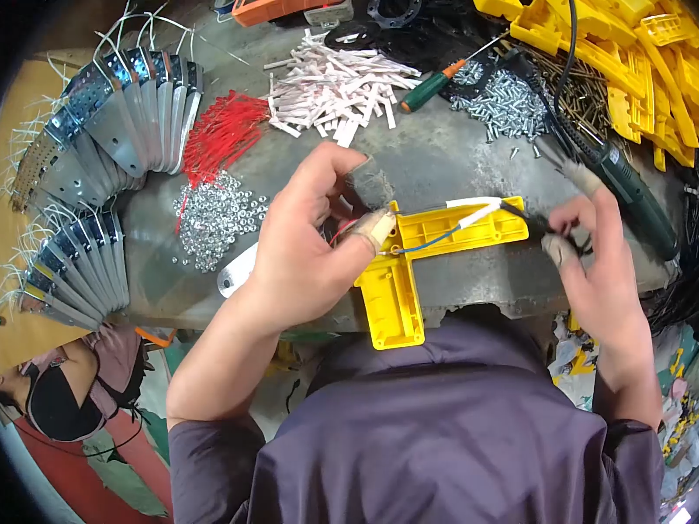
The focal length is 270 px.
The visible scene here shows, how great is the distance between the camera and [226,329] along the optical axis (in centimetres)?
18.1

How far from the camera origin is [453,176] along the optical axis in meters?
0.218

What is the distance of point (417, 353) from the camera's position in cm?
26.4

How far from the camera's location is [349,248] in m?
0.151

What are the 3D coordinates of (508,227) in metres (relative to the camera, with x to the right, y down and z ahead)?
(0.124, -0.028, 0.184)

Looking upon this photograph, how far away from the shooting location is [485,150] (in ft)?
0.685

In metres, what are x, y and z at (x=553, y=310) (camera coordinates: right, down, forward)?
(0.205, 0.047, 0.211)

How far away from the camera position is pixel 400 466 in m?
0.137

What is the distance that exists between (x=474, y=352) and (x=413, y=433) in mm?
130

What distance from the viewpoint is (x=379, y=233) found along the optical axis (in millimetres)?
156

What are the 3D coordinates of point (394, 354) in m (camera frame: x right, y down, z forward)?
(0.048, 0.100, 0.275)

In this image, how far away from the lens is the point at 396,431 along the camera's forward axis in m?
0.157

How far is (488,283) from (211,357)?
0.249 m

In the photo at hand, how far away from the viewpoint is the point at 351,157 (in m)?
0.132
